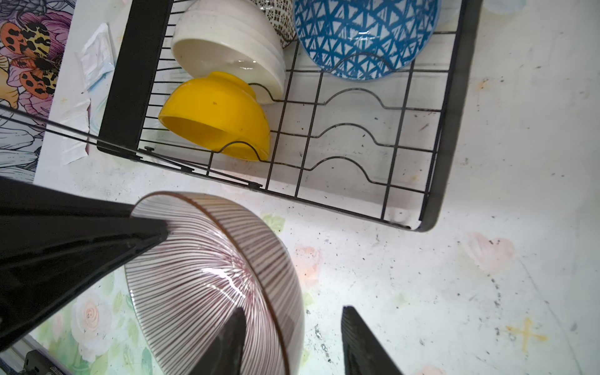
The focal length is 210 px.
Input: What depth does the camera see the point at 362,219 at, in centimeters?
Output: 23cm
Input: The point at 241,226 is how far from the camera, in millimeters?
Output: 85mm
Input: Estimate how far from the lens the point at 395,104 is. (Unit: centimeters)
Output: 23cm
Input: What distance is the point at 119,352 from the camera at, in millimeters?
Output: 332mm
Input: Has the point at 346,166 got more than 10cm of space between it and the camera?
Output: Yes
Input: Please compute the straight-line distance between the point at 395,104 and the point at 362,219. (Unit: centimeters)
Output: 12cm
